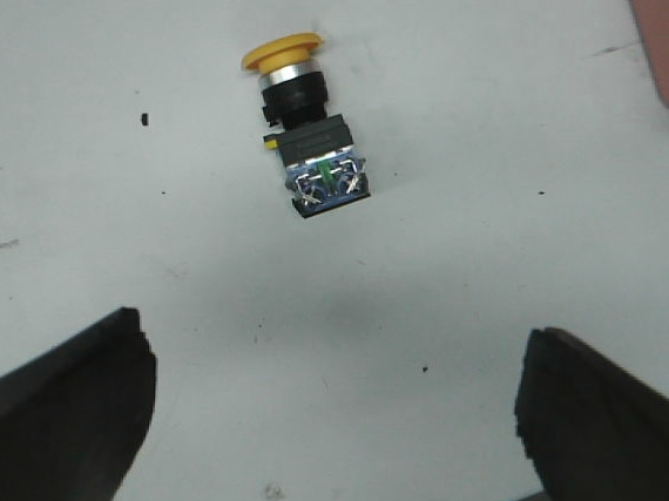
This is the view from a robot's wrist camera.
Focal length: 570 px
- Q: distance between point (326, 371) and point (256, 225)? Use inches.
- 3.1 in.
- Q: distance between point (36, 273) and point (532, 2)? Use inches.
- 10.6 in.
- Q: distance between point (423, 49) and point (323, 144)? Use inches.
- 3.1 in.
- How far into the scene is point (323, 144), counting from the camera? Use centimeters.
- 24.8 cm.
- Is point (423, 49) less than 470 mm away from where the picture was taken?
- Yes.
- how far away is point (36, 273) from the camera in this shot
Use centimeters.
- 26.7 cm.
